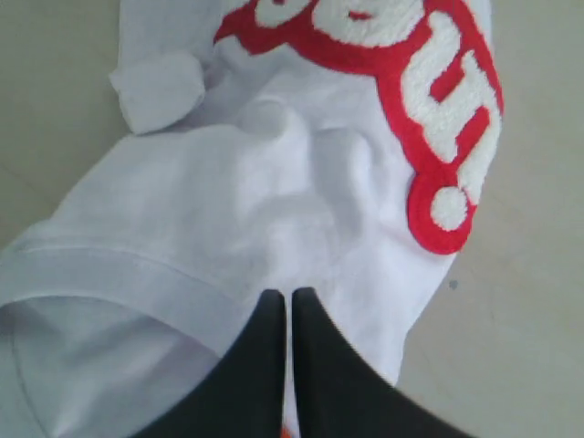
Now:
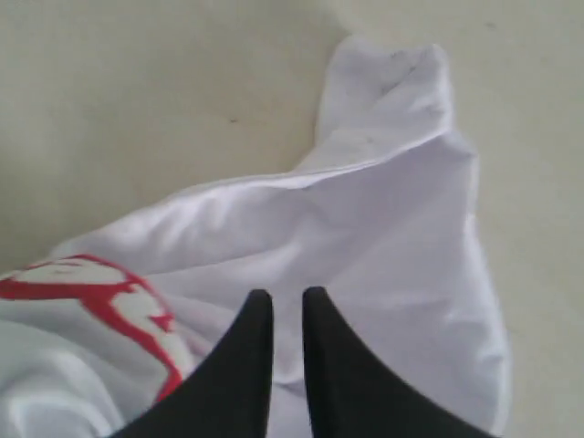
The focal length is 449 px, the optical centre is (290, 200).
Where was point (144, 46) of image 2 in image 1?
out of view
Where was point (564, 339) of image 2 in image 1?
out of view
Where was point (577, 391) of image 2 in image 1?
out of view
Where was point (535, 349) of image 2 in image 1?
out of view
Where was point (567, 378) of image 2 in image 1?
out of view
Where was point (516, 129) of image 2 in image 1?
out of view
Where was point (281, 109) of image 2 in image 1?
hidden
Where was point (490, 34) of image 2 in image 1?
out of view
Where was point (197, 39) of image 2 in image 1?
out of view
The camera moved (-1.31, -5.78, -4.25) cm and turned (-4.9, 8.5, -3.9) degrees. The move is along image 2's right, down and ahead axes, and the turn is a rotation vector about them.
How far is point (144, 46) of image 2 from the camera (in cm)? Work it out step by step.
Same point in image 1: out of view, so can't triangulate
Depth by eye ~ 28.2 cm
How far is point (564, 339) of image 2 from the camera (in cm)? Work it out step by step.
Same point in image 1: out of view, so can't triangulate
Depth by eye ~ 31.9 cm
